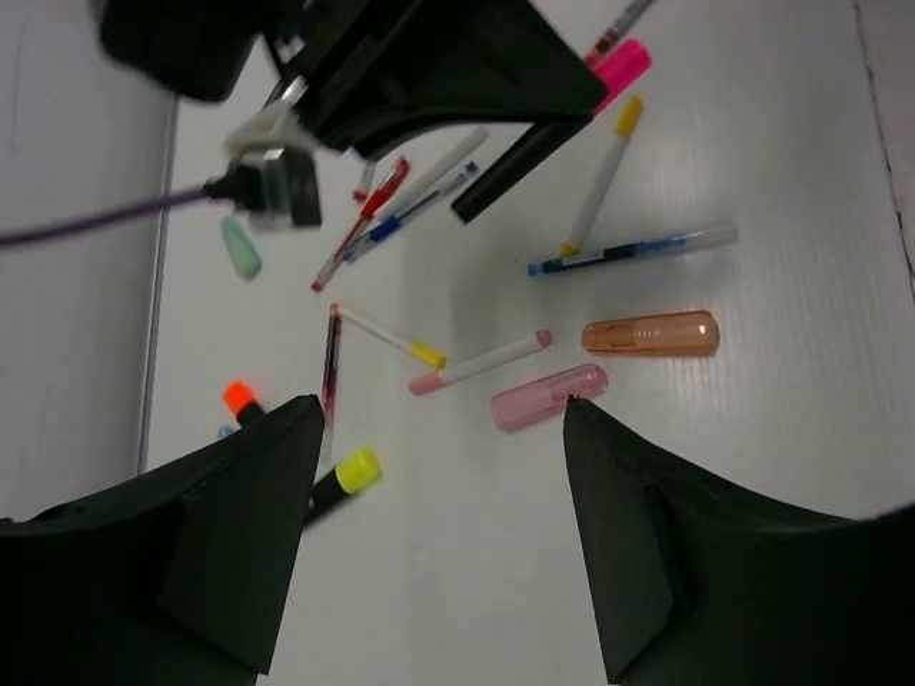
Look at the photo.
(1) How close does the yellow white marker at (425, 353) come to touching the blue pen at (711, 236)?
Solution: about 9 centimeters
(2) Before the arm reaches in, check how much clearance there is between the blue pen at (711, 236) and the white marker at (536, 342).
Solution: about 4 centimeters
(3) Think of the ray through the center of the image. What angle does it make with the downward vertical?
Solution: about 32 degrees
